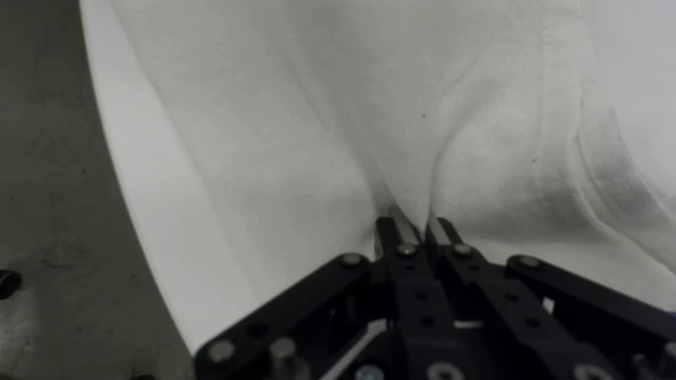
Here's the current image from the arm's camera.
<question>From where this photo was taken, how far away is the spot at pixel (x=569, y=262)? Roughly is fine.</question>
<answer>Approximately 17 centimetres.</answer>
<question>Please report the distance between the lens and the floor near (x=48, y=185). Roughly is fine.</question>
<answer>Approximately 93 centimetres.</answer>
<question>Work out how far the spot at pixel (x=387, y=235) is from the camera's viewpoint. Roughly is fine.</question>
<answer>Approximately 15 centimetres.</answer>
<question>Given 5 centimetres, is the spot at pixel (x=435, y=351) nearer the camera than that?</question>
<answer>No.</answer>
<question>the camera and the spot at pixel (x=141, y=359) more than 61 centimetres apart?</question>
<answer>Yes.</answer>
